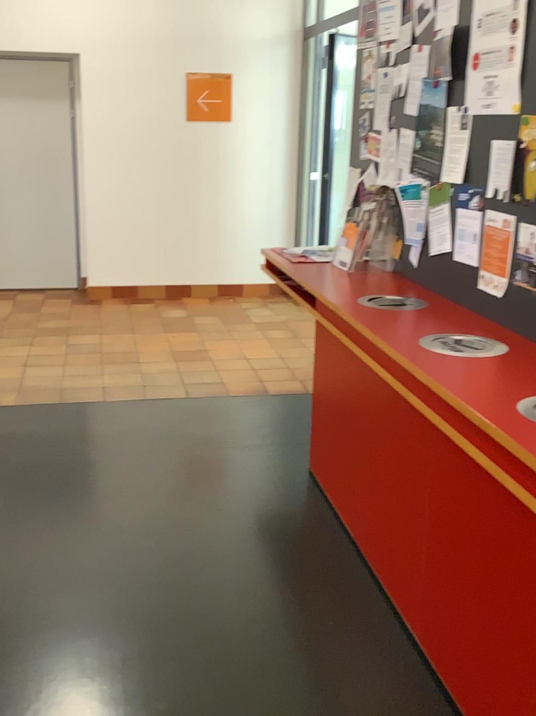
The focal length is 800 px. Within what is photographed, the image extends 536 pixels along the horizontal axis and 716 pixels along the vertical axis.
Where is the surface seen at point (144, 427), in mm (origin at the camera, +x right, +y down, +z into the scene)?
(-655, 365, 4256)

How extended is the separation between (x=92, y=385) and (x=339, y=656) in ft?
9.06

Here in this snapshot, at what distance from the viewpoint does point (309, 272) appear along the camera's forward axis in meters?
3.83

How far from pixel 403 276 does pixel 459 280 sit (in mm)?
389

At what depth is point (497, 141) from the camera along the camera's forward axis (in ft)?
9.24

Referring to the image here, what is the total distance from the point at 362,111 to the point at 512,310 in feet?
5.72

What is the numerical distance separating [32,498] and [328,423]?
4.30 ft

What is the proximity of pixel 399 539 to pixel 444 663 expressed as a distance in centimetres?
41

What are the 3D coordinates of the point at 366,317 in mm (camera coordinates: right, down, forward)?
(362, -149, 2976)

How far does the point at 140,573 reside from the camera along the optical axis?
2922 millimetres

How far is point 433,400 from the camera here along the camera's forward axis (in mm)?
2293

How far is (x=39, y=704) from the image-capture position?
7.44 ft

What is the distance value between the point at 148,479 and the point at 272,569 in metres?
0.91

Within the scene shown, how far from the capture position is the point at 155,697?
232 centimetres

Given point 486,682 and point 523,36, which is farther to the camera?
point 523,36

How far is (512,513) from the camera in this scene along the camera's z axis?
1900 mm

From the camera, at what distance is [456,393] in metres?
2.22

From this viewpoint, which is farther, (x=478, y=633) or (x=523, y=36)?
(x=523, y=36)

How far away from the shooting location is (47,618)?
8.67ft

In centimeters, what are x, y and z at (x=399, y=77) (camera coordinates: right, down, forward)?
(61, -130, 369)
